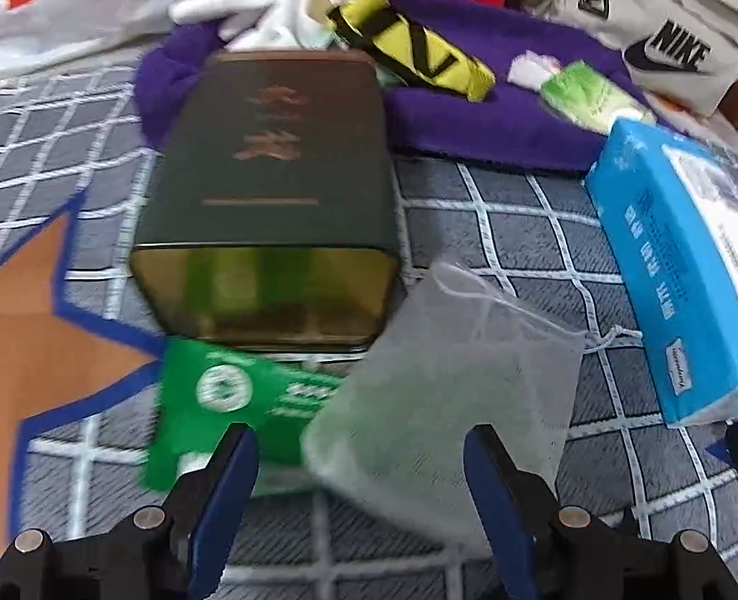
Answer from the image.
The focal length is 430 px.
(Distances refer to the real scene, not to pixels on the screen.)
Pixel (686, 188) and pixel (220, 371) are 0.221 m apart.
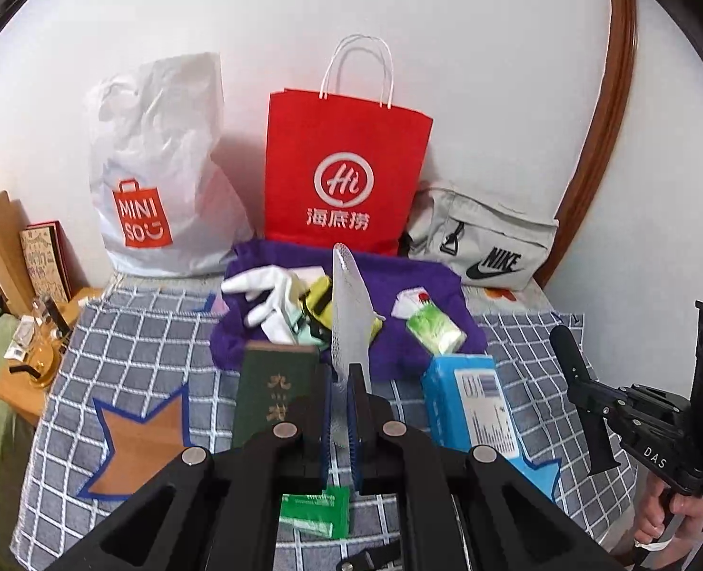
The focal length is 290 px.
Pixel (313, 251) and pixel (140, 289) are 0.287 m apart.
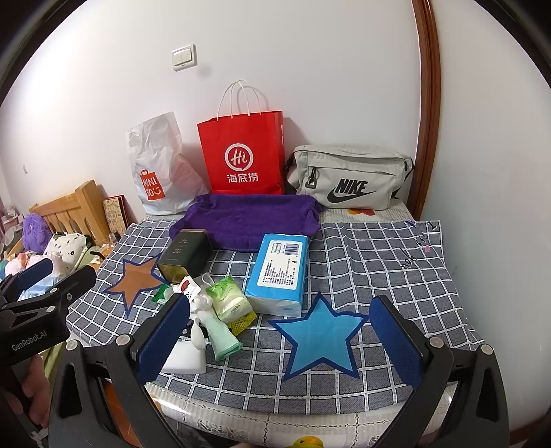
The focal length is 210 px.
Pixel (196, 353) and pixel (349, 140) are 0.704 m apart.
